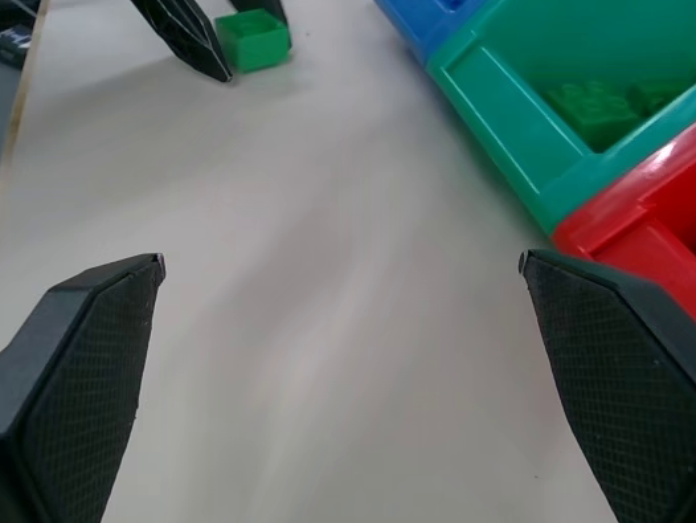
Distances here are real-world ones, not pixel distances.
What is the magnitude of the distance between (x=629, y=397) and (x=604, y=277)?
1.8 cm

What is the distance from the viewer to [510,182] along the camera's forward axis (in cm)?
20.2

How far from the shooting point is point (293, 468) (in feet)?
0.48

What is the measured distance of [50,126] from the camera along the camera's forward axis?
9.27 inches

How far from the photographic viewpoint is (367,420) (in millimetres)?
157

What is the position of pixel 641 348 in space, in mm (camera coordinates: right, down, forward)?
(38, 11, 70)

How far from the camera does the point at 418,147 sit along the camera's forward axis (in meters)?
0.25

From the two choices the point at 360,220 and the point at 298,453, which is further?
the point at 360,220

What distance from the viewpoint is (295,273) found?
0.630 ft

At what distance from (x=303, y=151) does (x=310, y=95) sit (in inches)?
1.95

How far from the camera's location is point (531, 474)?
14.7 cm

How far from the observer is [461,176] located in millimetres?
236

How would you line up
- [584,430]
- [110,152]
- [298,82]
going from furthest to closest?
1. [298,82]
2. [110,152]
3. [584,430]

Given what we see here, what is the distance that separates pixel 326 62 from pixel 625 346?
26.4 centimetres

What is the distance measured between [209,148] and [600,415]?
0.20 m

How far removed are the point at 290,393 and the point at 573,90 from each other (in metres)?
0.20

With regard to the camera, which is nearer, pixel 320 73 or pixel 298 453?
pixel 298 453

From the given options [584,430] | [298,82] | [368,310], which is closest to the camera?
[584,430]

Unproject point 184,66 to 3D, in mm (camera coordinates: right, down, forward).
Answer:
(-91, -109, 282)

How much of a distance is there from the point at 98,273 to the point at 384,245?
13.6cm

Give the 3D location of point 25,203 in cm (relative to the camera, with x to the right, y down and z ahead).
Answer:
(-12.9, -2.3, 20.2)

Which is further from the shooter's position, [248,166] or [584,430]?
[248,166]

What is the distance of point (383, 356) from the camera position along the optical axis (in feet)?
0.56
